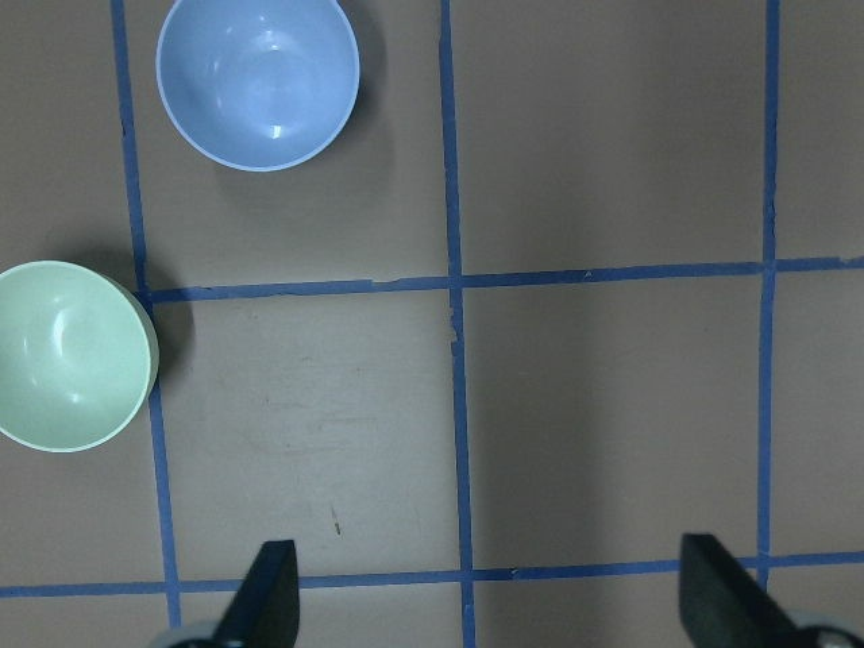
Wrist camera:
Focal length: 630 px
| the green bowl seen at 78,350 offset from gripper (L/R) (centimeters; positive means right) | -29.1 |
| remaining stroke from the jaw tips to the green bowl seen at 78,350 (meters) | 0.324 |
